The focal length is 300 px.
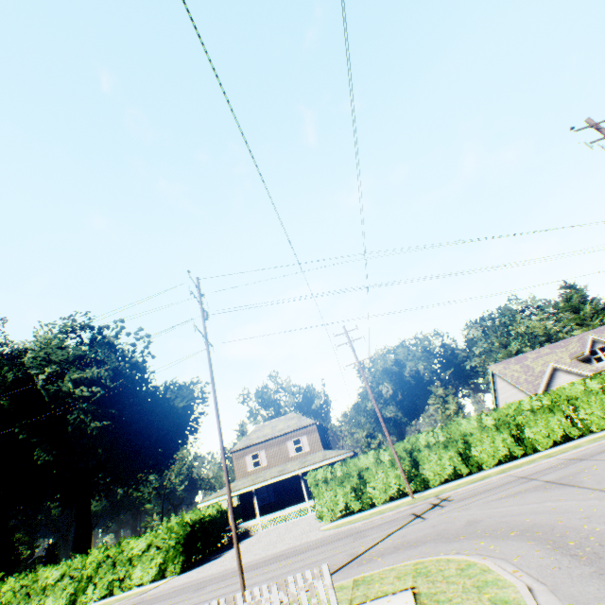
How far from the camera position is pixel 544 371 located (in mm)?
29594

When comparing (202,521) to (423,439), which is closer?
(423,439)

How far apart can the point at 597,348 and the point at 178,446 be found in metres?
59.2

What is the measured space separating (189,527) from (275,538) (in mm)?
6835

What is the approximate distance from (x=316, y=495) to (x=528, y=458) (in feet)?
44.6

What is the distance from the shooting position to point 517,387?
32.2 m

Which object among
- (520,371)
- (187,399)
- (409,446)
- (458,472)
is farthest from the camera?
(187,399)

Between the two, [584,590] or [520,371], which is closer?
[584,590]

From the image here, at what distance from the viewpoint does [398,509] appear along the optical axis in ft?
54.5

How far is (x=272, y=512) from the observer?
3105 centimetres

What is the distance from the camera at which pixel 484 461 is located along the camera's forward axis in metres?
19.6

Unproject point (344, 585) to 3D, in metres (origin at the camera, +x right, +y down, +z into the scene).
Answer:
(1.19, 8.01, 8.55)

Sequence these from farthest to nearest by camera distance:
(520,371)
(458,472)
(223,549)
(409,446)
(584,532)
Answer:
1. (520,371)
2. (223,549)
3. (409,446)
4. (458,472)
5. (584,532)

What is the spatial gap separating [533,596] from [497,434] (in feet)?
57.5

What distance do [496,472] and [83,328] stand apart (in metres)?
57.0

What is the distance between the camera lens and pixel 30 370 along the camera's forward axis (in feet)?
143

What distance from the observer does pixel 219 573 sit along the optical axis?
16.3 meters

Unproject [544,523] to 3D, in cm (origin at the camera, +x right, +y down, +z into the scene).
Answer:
(669, 609, 835)

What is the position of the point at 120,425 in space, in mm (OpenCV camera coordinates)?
(-28725, 19473, 47750)

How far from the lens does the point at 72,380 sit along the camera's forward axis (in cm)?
4194

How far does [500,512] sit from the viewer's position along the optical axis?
10.5m

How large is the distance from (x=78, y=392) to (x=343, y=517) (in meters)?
39.1
